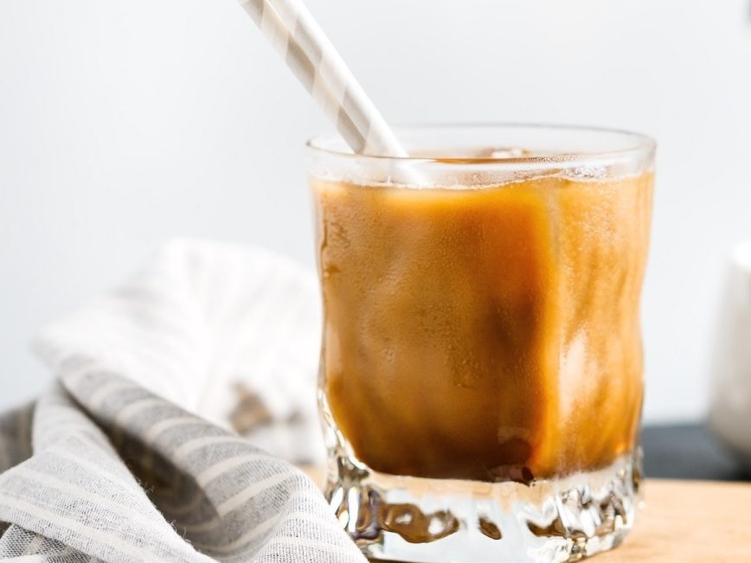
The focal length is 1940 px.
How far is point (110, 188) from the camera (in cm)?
66.0
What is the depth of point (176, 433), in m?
0.49
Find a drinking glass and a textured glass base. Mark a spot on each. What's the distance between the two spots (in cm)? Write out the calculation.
Drinking glass: at (484, 340), depth ~ 45.4 cm
Textured glass base: at (484, 516), depth ~ 46.0 cm
Offset across the image ~ 4.2 cm
Depth offset = 46.0 - 45.4 = 0.6 cm
Straight-line distance = sqrt(offset across the image**2 + depth offset**2) = sqrt(4.2**2 + 0.6**2) = 4.2 cm
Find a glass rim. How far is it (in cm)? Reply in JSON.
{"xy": [534, 159], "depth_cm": 44.6}
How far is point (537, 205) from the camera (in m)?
0.45
